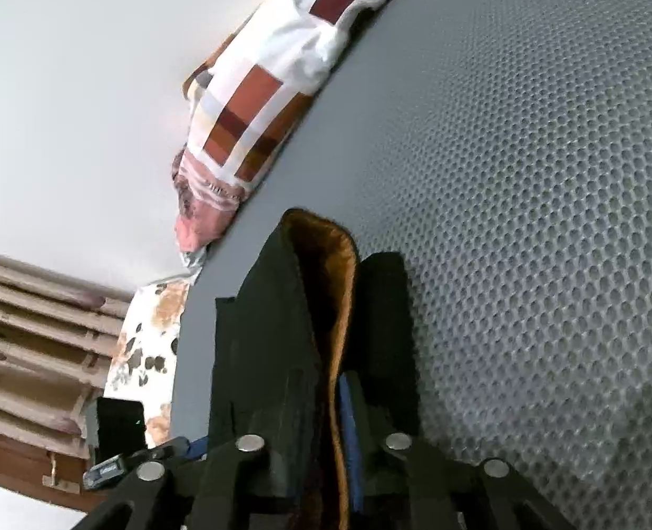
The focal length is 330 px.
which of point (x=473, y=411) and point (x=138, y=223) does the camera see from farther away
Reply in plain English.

Point (x=138, y=223) is deeper.

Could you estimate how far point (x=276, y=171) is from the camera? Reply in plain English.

It's about 436 mm away.

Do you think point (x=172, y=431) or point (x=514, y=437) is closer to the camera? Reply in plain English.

Should be point (x=514, y=437).

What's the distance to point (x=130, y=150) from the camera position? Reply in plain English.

Point (x=130, y=150) sits about 619 mm away.

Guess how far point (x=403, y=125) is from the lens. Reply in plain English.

Around 205 mm.

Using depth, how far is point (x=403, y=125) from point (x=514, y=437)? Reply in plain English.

Estimated: 195 mm.

